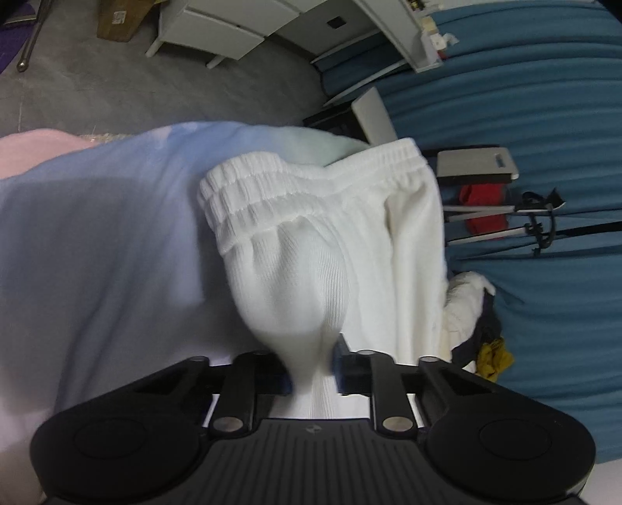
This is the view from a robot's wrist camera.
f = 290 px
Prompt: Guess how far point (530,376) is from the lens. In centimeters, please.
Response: It's about 144.6 centimeters away.

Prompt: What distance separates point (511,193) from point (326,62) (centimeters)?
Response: Roughly 143.6 centimeters.

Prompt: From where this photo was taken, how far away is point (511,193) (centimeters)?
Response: Estimated at 124.7 centimeters.

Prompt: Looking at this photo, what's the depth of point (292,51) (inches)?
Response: It's about 57.6 inches away.

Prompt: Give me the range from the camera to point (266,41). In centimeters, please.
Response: Looks like 128.0 centimeters.

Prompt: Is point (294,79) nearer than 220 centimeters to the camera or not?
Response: Yep

